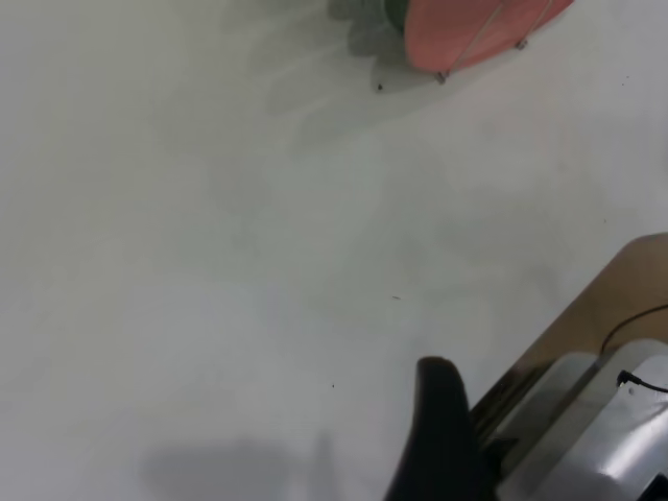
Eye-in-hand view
### Next, the distance between the spot at pixel (106, 270) and the spot at pixel (303, 207). Give it in meters.
0.155

### Tell me the distance from the viewpoint to the spot at pixel (215, 146). Give it in meters.
0.509

### In this picture, how far from the camera is the spot at pixel (303, 207)? Give it in meters.
0.509

### Kindly provide the distance between the spot at pixel (52, 216) and the spot at pixel (246, 217). Give it in meters.
0.141

### At what distance from the camera does the spot at pixel (246, 217) appear? Give it in meters.
0.499

